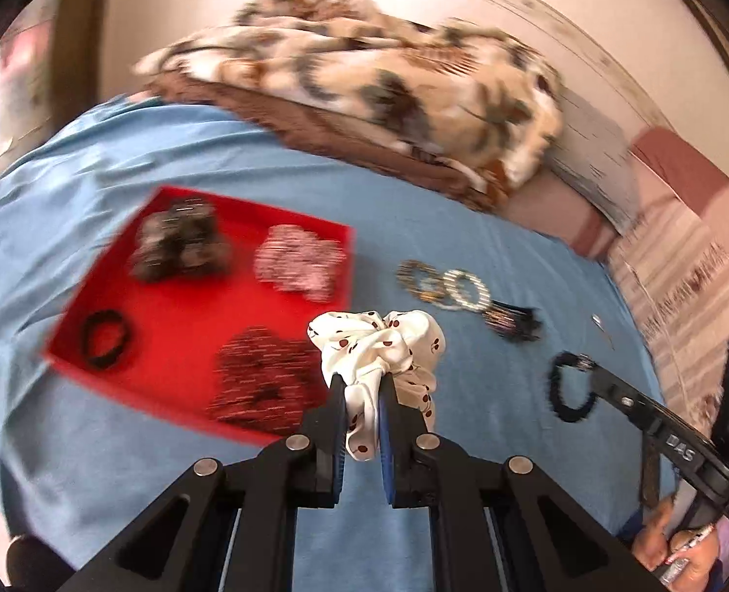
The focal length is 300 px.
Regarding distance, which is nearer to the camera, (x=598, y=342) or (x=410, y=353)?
(x=410, y=353)

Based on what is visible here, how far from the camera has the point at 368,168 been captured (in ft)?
1.71

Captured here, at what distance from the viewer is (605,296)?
21.78 inches

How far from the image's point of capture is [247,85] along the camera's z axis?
410 mm

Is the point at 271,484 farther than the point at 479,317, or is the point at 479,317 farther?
the point at 479,317

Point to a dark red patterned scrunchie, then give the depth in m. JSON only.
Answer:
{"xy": [263, 383], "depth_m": 0.187}

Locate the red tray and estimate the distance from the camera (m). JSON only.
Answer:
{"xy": [170, 379], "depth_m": 0.190}

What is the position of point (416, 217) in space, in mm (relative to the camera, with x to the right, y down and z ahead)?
(82, -123, 457)

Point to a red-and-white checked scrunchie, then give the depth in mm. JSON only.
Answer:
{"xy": [299, 269], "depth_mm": 269}

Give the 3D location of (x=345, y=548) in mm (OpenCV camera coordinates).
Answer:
(-13, 175, 154)

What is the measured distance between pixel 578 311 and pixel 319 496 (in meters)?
0.57

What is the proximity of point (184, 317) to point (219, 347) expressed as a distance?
1.74 inches

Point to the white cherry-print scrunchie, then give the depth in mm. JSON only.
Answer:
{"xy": [380, 344], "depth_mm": 119}

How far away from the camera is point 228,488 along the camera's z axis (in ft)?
0.20

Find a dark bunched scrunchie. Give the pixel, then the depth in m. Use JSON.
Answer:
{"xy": [182, 242], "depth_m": 0.225}

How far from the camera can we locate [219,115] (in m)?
0.45

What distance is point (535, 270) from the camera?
0.49 metres

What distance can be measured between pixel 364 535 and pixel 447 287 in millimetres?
288

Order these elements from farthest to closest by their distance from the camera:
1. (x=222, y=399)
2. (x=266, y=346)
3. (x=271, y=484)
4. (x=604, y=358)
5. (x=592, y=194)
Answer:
(x=592, y=194)
(x=604, y=358)
(x=266, y=346)
(x=222, y=399)
(x=271, y=484)

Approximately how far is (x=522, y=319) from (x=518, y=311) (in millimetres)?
11

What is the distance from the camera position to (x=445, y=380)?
28.3cm

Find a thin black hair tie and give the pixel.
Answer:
(106, 339)

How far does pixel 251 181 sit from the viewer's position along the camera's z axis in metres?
0.38
